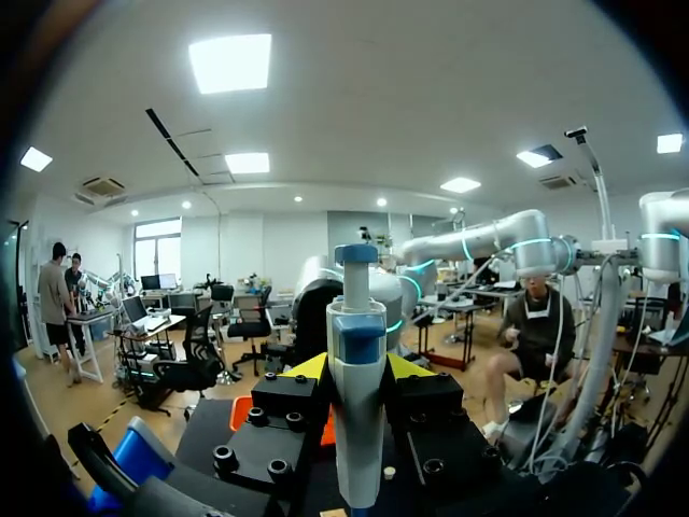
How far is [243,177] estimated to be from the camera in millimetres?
3131

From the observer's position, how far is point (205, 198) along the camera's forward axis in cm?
342.9

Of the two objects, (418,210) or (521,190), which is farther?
(418,210)

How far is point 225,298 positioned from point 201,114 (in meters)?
1.925

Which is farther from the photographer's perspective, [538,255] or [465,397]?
[465,397]

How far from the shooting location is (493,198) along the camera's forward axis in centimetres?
467.9

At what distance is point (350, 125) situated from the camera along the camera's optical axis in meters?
2.104

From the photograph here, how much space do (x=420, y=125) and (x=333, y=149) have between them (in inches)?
45.16

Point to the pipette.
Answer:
[355, 357]

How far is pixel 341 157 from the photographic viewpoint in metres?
2.913

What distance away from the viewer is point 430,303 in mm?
2441

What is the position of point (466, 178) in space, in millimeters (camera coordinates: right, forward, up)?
(2011, 3550, 1649)

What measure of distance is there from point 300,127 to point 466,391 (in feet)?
10.192

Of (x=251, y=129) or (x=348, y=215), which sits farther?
(x=348, y=215)

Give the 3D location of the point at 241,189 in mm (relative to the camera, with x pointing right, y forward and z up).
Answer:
(-1919, 3356, 1361)

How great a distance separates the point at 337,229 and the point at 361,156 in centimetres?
275.7

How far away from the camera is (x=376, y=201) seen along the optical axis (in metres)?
4.976

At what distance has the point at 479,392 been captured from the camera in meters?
1.643
